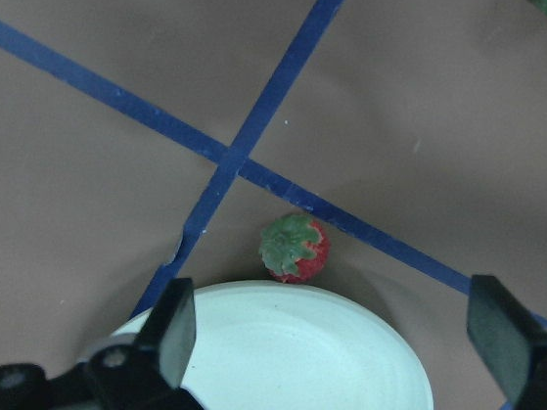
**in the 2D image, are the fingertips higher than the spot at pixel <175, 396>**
yes

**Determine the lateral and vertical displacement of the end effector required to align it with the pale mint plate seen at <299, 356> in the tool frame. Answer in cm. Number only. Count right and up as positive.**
(-1.2, -7.7)

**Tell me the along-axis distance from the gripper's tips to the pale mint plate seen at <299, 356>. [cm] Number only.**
7.4

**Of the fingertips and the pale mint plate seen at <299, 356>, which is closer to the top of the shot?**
the fingertips

